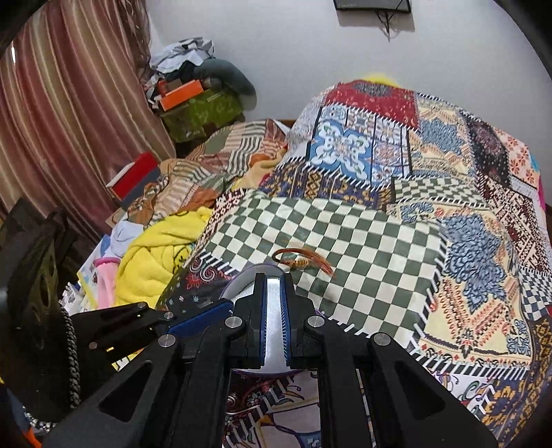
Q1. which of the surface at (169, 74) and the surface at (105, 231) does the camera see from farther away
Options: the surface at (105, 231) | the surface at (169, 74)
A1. the surface at (105, 231)

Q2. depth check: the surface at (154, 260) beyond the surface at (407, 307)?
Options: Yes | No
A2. Yes

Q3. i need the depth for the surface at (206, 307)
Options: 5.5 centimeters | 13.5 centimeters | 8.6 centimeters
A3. 13.5 centimeters

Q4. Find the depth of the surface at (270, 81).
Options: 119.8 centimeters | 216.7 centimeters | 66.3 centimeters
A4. 119.8 centimeters

